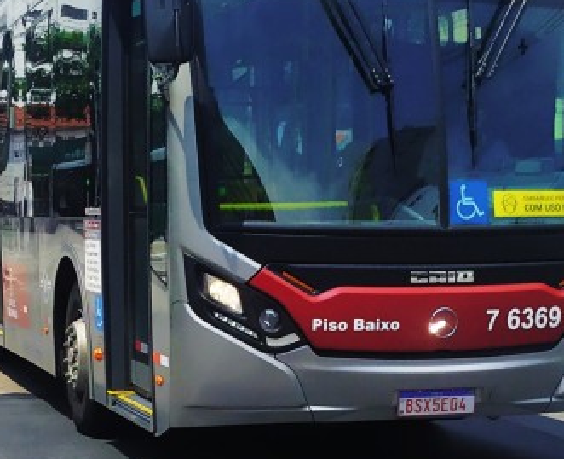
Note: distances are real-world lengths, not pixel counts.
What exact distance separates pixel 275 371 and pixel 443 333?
0.92 metres

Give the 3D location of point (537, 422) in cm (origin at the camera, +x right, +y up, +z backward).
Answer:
(197, -148, -1084)

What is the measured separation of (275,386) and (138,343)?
146 cm

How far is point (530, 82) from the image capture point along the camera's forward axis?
7565mm

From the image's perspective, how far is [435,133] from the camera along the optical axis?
24.0 feet

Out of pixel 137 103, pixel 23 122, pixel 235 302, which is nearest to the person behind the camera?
pixel 235 302

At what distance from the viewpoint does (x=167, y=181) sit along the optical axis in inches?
293

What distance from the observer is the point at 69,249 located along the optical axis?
379 inches

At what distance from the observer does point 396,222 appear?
7.26m

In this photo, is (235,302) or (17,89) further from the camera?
(17,89)

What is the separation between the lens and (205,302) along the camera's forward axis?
7206 millimetres

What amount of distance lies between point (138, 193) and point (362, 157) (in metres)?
1.69

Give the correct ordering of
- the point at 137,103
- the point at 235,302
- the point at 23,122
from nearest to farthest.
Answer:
1. the point at 235,302
2. the point at 137,103
3. the point at 23,122

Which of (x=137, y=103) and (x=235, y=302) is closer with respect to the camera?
(x=235, y=302)

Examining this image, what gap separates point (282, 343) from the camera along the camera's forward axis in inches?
282

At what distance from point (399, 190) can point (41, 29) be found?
427 centimetres

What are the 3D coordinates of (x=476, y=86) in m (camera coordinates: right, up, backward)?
(1.04, 0.76, -7.41)

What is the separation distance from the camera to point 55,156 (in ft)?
32.9

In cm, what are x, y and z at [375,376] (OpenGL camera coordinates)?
(48, -75, -723)

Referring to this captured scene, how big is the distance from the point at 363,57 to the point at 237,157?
85 centimetres

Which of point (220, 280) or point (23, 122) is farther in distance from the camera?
point (23, 122)

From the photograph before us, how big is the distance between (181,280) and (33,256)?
4.00m

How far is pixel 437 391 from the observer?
736 centimetres
